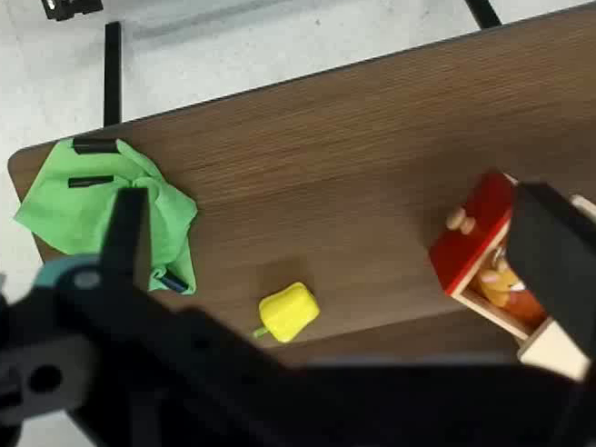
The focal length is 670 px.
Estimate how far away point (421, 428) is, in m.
0.08
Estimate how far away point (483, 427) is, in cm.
8.4
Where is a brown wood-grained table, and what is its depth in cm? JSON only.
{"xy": [356, 120], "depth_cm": 65.1}
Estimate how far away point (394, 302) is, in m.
0.71
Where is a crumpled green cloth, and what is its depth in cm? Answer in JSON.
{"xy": [72, 204], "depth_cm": 70.1}
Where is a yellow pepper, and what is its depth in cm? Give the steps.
Location: (288, 311)
Endpoints: (265, 296), (298, 333)
Span in pixels = √((298 − 265)² + (333 − 296)²) = 50 px
Real span ≈ 5.1 cm
Distance from the camera = focal length × real span / span in pixels = 670 × 5.1 / 50 = 68.3 cm
